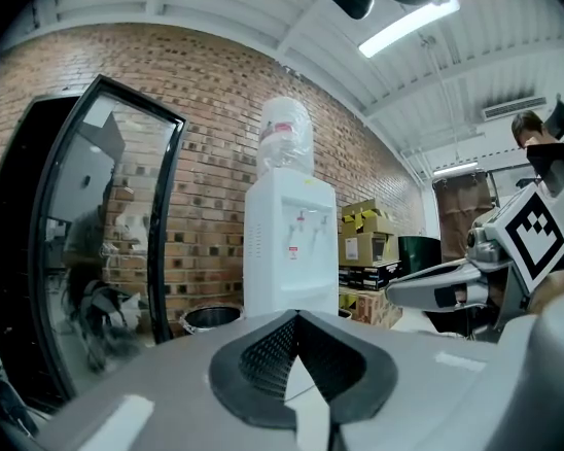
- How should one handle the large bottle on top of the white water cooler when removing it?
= Grip it firmly with both hands and lift it straight up, keeping it steady to avoid spilling any water.
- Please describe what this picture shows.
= The picture shows an indoor workspace with a dark gripper above a pale surface, a white water cooler against a brick wall, a dark-framed mirror or glass panel on the left, stacked boxes, and robotic equipment on the right.
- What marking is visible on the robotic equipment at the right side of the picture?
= It bears a black and white square marker with a blocky pattern, resembling a fiducial tag.
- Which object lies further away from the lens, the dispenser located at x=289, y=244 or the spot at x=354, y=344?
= dispenser located at x=289, y=244
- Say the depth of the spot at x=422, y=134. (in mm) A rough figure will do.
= 2536
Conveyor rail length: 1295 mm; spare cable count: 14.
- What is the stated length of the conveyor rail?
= 1295 mm
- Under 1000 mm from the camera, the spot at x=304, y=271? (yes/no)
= yes
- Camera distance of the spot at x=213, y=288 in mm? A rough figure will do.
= 698
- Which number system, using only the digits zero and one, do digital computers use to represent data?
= The binary system
